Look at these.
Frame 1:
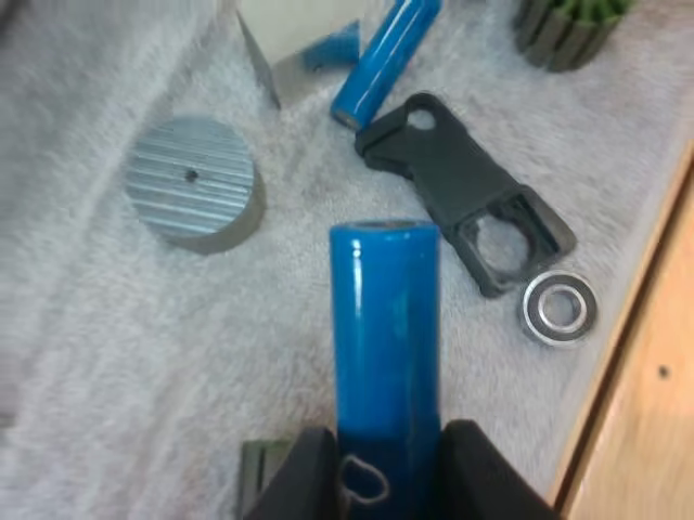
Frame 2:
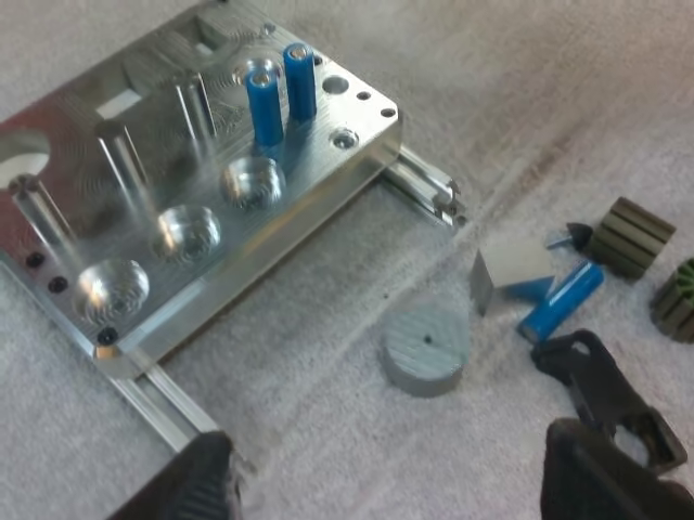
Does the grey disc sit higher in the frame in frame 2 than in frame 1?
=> No.
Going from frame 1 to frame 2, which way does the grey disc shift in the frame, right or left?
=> Right.
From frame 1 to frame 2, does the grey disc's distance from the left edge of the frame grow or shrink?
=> Grow.
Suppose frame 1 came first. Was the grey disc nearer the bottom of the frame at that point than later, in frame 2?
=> No.
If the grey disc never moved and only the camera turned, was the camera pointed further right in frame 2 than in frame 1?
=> No.
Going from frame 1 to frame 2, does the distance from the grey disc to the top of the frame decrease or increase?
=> Increase.
